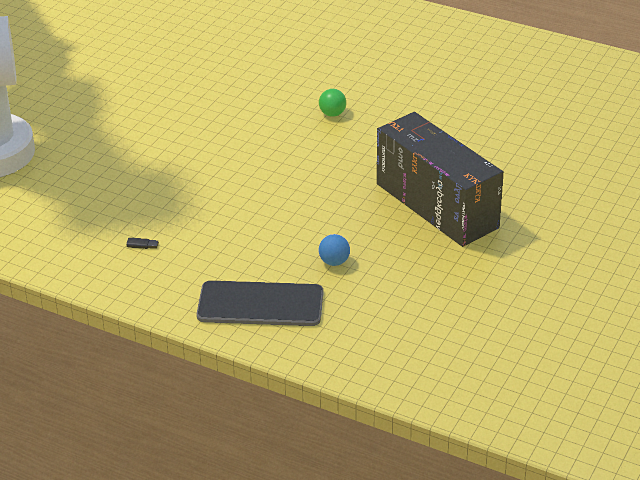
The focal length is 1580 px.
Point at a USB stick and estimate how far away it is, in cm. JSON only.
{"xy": [142, 243], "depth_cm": 202.5}
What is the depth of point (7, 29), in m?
2.061
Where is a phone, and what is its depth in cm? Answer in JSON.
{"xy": [260, 303], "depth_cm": 192.8}
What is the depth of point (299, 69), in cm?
236.1
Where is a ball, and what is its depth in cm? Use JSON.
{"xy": [332, 102], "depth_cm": 223.3}
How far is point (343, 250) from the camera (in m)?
1.973
